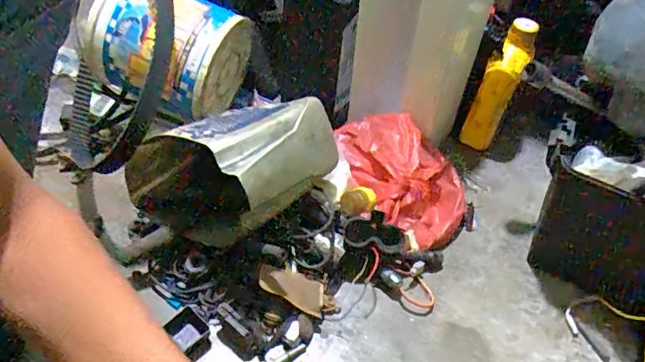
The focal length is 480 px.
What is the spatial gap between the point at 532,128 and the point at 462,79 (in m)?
0.148

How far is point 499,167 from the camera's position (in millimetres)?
863

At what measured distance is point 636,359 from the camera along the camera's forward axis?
0.611 m

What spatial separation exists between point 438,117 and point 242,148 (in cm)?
54.8

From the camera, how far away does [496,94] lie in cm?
82.8

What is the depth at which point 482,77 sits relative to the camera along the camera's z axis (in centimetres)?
83.6

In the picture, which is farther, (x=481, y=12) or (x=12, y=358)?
(x=481, y=12)

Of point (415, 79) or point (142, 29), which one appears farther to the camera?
point (415, 79)

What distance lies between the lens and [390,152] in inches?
28.01

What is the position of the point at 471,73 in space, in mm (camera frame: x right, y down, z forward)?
(261, -189, 847)

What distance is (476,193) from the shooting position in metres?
0.798

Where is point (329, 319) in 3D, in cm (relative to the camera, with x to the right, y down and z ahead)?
(1.0, 18.2, 63.4)

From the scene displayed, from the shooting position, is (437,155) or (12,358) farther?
(437,155)

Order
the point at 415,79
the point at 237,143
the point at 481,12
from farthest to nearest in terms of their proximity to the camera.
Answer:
the point at 415,79 → the point at 481,12 → the point at 237,143

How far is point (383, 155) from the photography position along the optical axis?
2.351 feet

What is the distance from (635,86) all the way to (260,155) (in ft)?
1.690

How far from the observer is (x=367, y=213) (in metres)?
0.665

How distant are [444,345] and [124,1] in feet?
2.072

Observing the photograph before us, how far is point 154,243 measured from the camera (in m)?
0.643

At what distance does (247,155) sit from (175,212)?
15.1 centimetres

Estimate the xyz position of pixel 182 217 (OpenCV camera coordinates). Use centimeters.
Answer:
(-18.1, 4.7, 62.2)

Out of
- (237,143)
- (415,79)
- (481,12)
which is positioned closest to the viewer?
(237,143)

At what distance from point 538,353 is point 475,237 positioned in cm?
18.5
